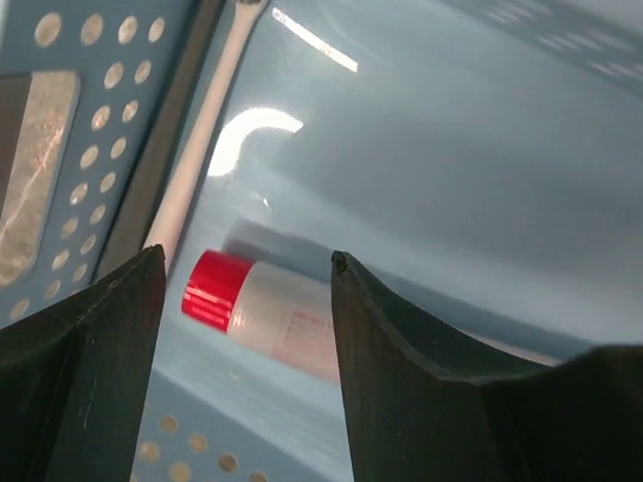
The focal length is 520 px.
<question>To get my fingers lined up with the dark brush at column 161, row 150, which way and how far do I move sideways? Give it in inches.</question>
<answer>Left 1.3 inches</answer>
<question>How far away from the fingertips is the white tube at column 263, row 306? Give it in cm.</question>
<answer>Roughly 3.4 centimeters</answer>
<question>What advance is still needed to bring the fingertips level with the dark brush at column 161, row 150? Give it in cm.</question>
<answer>Roughly 5.6 centimeters</answer>
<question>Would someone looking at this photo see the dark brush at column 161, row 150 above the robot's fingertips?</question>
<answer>Yes</answer>
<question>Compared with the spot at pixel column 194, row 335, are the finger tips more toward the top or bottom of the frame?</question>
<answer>Top</answer>
